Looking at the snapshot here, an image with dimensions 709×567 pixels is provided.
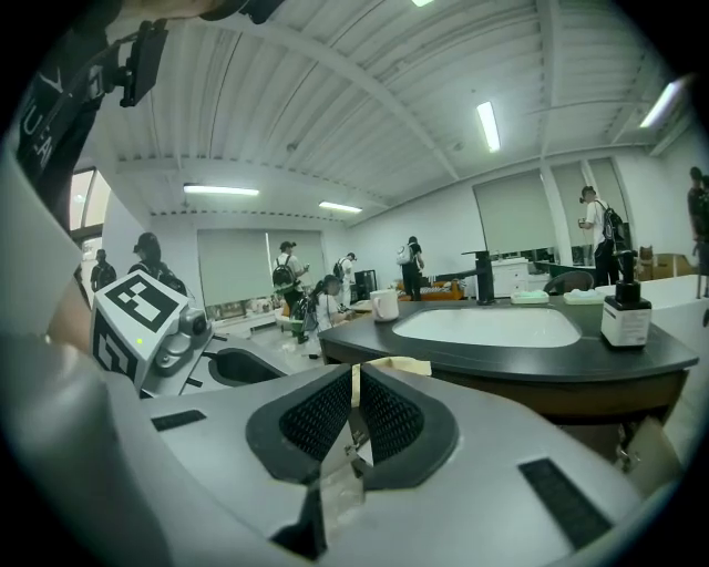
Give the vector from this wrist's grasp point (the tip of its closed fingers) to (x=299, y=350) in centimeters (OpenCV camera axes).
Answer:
(-81.9, 95.8, 222.9)

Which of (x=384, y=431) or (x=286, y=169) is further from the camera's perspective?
(x=286, y=169)

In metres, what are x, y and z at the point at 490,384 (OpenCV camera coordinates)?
(0.189, 0.142, 0.174)

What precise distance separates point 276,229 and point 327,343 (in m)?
4.59

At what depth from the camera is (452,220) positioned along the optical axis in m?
3.42

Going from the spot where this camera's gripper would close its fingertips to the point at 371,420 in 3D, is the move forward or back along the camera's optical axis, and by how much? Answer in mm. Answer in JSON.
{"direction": "back", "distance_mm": 24}

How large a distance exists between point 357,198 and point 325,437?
4.16 metres

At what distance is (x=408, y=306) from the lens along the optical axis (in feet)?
2.30

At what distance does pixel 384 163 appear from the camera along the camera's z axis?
2.65m

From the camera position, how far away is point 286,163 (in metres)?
2.25

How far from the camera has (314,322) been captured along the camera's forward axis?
1855 mm

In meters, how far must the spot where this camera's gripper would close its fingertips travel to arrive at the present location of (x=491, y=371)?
0.21

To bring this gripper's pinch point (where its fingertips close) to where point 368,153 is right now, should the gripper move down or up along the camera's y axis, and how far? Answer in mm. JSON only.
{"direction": "up", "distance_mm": 2183}

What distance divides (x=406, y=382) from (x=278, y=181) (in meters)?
3.30

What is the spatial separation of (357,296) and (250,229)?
3.39 meters

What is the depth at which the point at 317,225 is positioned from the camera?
4.94 metres

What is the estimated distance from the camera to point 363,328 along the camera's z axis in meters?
0.48

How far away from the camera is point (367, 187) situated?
3.52 metres

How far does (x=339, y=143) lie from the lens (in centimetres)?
202.8

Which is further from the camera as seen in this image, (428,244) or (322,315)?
(428,244)

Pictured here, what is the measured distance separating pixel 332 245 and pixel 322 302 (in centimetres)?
372.6

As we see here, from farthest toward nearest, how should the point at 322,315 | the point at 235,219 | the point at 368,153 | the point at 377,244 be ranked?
the point at 377,244, the point at 235,219, the point at 368,153, the point at 322,315

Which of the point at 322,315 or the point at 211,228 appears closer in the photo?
the point at 322,315

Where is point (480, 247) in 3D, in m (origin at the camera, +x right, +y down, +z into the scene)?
(2.716, -0.770, 3.096)

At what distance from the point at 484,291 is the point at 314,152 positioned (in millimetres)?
2826

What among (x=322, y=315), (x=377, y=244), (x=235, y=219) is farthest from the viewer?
(x=377, y=244)

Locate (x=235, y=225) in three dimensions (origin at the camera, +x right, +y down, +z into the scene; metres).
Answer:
(-2.930, -1.415, 3.476)
